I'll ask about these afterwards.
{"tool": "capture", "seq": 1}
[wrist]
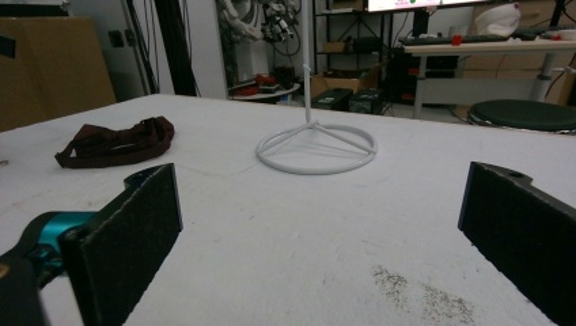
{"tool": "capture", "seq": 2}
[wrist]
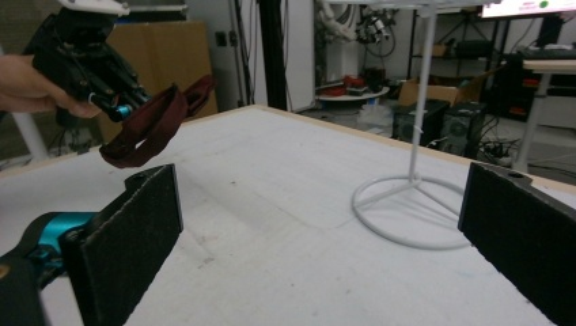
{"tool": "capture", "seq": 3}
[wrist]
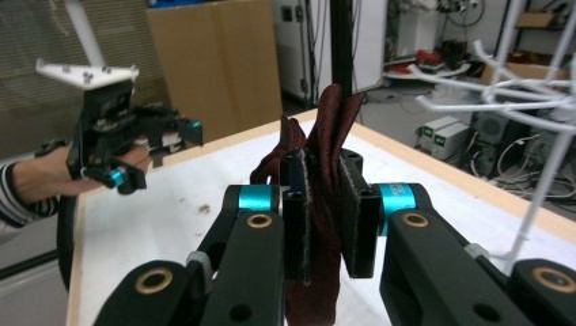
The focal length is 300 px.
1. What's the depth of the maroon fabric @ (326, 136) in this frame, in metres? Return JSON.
{"answer_m": 0.11}
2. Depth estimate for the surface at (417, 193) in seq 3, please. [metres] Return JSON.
{"answer_m": 0.08}
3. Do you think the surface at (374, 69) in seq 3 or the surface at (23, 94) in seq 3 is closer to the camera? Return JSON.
{"answer": "surface at (23, 94) in seq 3"}
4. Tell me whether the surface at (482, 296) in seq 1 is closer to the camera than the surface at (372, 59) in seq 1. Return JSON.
{"answer": true}
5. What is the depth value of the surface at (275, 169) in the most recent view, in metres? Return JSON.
{"answer_m": 0.15}
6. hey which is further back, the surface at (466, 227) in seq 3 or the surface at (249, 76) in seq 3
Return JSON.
{"answer": "surface at (249, 76) in seq 3"}
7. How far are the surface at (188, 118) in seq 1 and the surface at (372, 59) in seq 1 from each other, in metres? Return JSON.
{"answer_m": 2.93}
